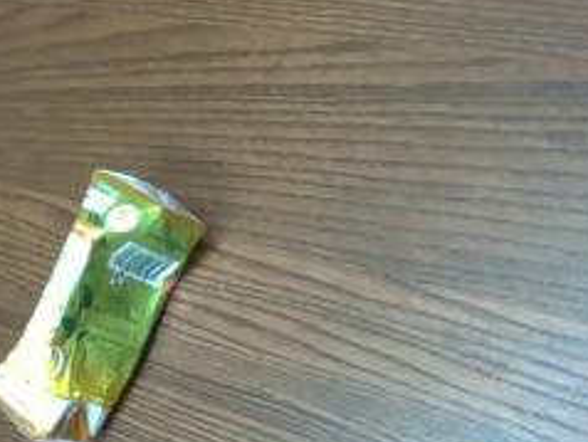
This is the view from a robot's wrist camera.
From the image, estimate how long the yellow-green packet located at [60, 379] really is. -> around 13.6 cm
